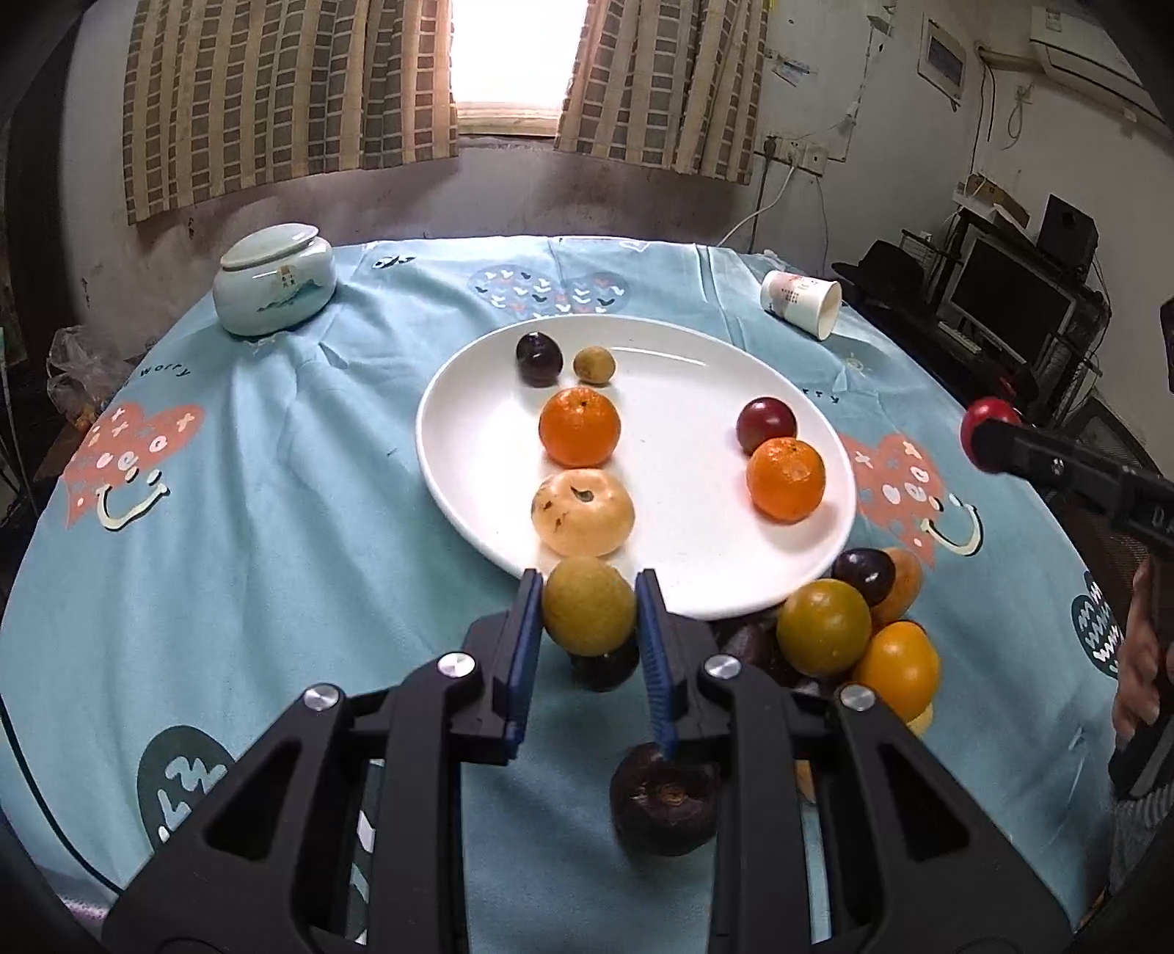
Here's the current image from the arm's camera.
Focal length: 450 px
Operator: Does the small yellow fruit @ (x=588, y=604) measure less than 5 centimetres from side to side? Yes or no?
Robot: yes
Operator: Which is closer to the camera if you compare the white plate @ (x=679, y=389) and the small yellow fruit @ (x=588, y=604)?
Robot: small yellow fruit
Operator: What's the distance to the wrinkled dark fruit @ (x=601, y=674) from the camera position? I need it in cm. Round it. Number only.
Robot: 16
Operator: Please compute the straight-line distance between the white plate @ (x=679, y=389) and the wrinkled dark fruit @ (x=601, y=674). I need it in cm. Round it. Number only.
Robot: 22
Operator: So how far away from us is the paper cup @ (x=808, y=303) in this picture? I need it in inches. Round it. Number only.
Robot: 17
